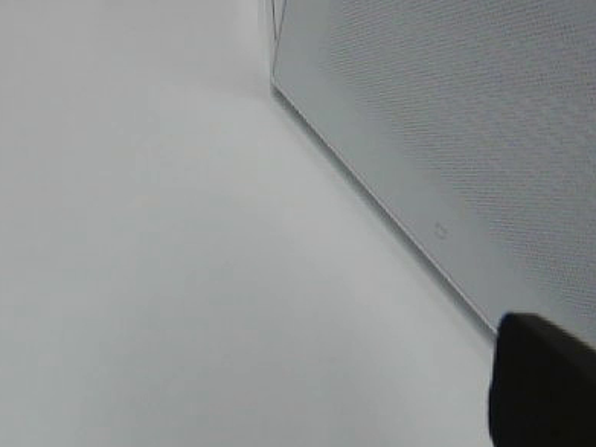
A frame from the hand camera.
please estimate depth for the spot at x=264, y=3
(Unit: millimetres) roughly 593 millimetres
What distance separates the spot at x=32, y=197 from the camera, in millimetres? roughly 436 millimetres
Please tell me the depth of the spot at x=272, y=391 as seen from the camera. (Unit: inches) roughly 15.1 inches
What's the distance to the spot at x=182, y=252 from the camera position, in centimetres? roughly 42.8 centimetres
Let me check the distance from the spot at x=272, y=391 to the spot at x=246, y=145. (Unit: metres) roughly 0.173 metres
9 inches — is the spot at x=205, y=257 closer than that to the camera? nope
